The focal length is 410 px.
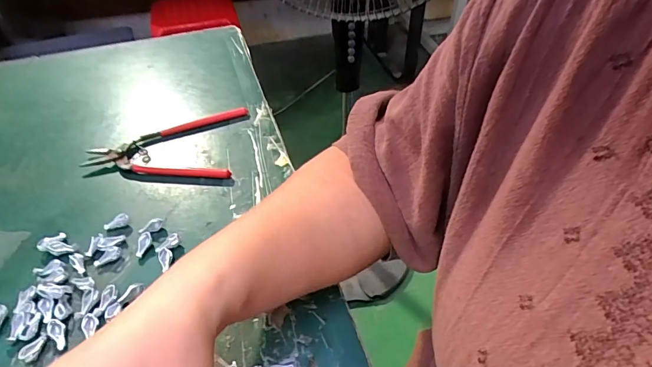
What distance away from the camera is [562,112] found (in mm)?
173

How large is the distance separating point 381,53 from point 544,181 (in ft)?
6.782

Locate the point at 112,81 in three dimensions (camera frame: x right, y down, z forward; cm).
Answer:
(-27.6, -13.2, 53.4)

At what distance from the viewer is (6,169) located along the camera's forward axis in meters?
0.414

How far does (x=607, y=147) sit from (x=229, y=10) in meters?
1.355

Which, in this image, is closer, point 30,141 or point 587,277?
point 587,277

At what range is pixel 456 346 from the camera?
209mm

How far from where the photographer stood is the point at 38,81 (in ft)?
1.761

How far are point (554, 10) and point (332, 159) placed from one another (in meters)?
0.181

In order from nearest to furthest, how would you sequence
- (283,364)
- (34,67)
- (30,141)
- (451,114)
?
1. (451,114)
2. (283,364)
3. (30,141)
4. (34,67)

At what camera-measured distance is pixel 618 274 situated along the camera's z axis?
152 millimetres

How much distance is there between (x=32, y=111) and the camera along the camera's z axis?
1.610 feet

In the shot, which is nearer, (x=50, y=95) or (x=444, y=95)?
(x=444, y=95)

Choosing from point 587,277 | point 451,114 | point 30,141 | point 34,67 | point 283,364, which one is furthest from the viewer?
point 34,67

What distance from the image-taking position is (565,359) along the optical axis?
0.160 meters

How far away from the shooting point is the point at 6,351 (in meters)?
0.279

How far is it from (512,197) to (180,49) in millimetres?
535

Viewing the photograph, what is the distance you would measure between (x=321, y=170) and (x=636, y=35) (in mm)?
199

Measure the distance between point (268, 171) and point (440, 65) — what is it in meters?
0.203

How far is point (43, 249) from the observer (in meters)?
0.333

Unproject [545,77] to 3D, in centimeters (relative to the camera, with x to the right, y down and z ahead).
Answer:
(9.8, -4.7, 18.5)

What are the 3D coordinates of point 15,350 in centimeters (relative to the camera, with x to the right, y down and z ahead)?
(-21.0, 11.3, 27.9)

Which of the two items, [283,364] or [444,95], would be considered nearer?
[444,95]
